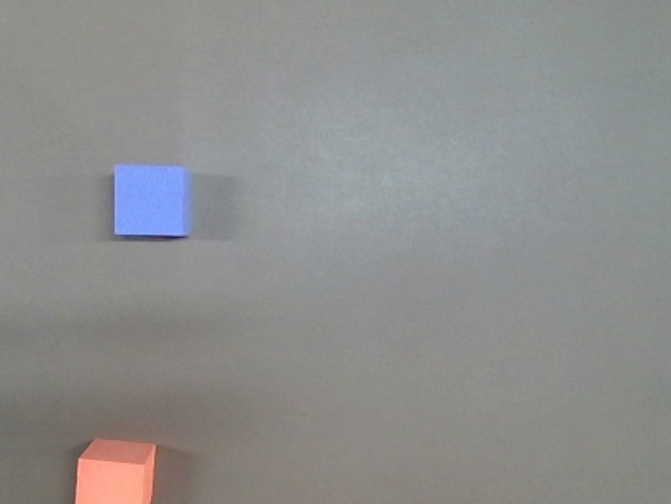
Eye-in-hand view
<question>The spot at 128,458: less than 100 centimeters from camera? (Y/N)</question>
<answer>Y</answer>
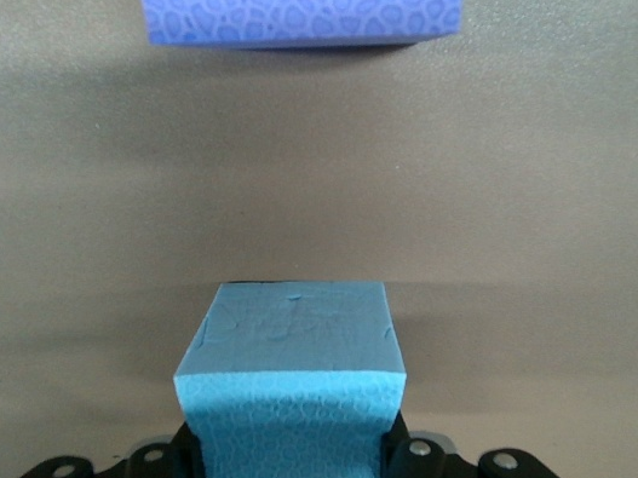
<question>The spot at 98,102: less than 7 centimeters from camera? (Y/N)</question>
<answer>N</answer>
